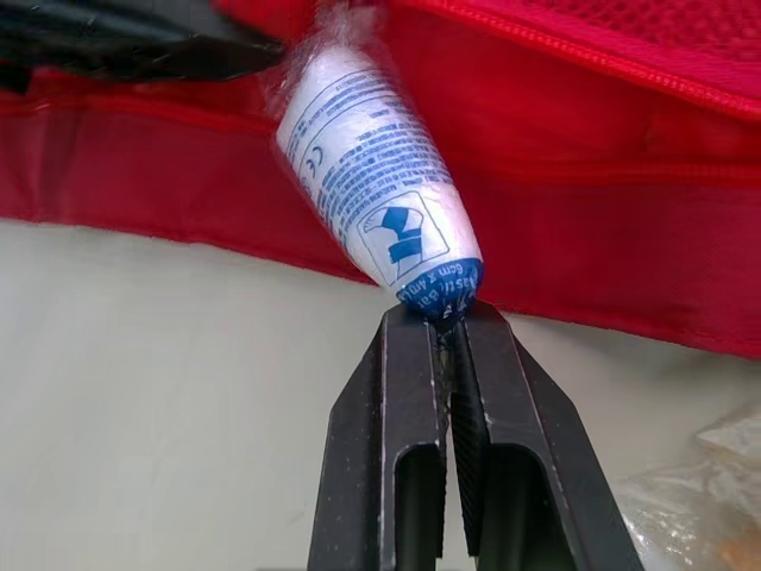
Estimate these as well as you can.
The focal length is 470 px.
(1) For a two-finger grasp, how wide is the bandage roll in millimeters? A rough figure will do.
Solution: 28
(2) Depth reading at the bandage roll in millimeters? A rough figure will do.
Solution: 91
